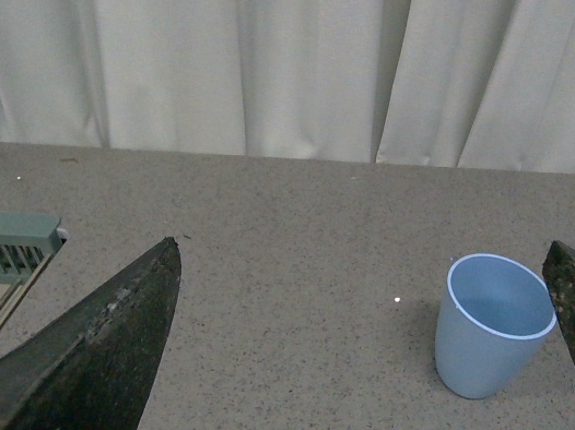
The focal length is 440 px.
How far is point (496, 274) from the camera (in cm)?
36.1
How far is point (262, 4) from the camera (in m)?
0.55
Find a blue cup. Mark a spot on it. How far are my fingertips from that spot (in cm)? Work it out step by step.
Where the fingertips would meet: at (362, 253), depth ≈ 10.2 cm
Blue cup: at (497, 318), depth ≈ 37.6 cm
Ahead = object depth - fingertip depth = 37.6 - 10.2 = 27.4 cm
Right of the fingertips ≈ 14.5 cm
Down from the fingertips ≈ 10.6 cm
Distance = √(ahead² + right² + down²) = √(27.4² + 14.5² + 10.6²) = 32.8 cm
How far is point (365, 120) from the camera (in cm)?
61.0
